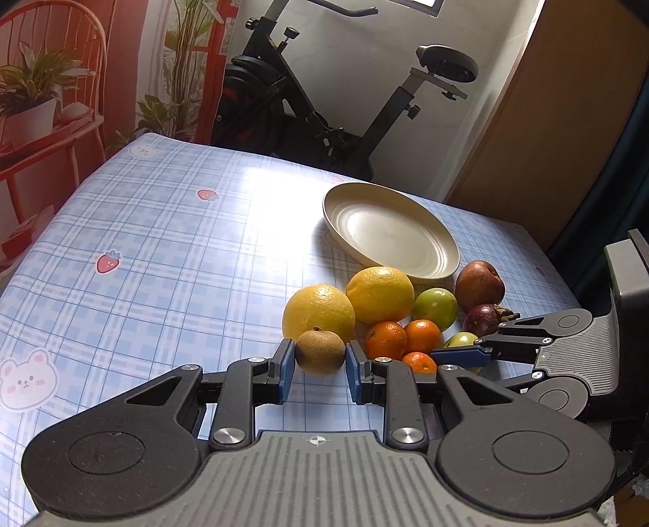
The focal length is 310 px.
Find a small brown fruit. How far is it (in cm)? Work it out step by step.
Position in the image: (319, 352)
Opposite edges: (318, 375), (321, 330)
Apparent span = sqrt((321 - 318)^2 + (375 - 330)^2) = 45 px
True span ≈ 2.1 cm
Depth = focal length * true span / apparent span = 310 * 2.1 / 45 = 14.5 cm
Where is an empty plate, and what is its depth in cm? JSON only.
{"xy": [390, 231], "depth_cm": 39.7}
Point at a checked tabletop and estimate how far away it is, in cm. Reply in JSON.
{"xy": [162, 251], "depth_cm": 25.3}
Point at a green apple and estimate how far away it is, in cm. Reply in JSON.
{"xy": [435, 303], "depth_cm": 27.0}
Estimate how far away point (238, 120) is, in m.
1.013
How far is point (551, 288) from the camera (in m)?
0.474
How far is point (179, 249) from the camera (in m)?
0.261
